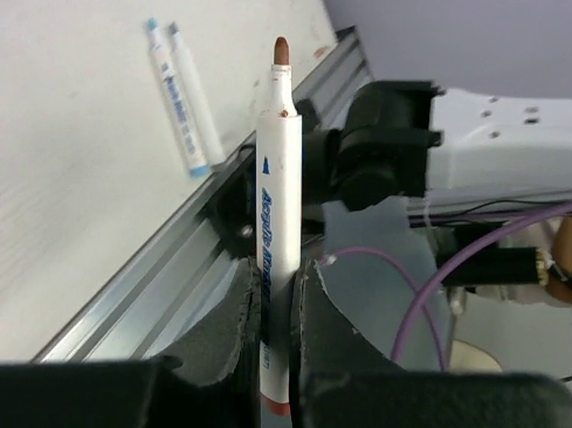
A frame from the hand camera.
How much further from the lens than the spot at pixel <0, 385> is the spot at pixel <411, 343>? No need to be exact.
63 cm.
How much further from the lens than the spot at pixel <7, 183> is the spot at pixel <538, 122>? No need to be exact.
5 cm.
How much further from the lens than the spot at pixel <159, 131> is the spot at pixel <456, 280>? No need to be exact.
49 cm.
